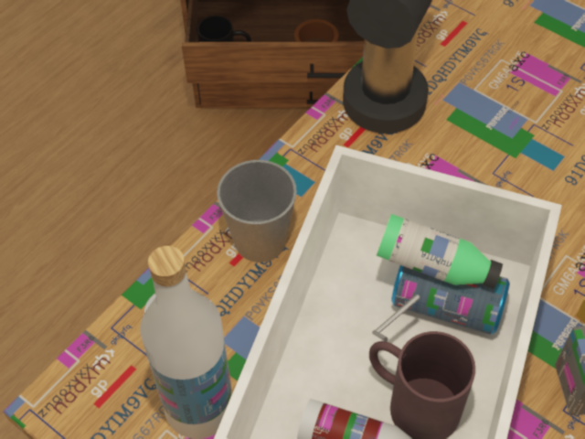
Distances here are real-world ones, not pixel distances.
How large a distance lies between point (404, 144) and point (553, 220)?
10.80 inches

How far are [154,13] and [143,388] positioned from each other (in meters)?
1.618

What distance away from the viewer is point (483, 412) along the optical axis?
103.9cm

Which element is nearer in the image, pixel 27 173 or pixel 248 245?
pixel 248 245

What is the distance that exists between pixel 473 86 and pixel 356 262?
0.332m

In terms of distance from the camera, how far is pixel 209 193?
2.166 meters

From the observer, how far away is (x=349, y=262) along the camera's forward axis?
114.8 centimetres

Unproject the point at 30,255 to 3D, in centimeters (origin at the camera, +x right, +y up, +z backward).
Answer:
(-56.9, -7.8, -207.8)

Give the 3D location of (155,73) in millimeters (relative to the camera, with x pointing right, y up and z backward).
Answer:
(-339, 362, -2376)

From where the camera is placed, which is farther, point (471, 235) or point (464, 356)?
point (471, 235)

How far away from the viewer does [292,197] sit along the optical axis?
43.30 inches

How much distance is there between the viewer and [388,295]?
112.2cm

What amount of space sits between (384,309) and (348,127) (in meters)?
0.279

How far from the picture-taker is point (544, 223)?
3.507 ft

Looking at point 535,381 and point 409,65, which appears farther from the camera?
point 409,65

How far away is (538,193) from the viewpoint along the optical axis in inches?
47.50

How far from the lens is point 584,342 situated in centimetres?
98.7
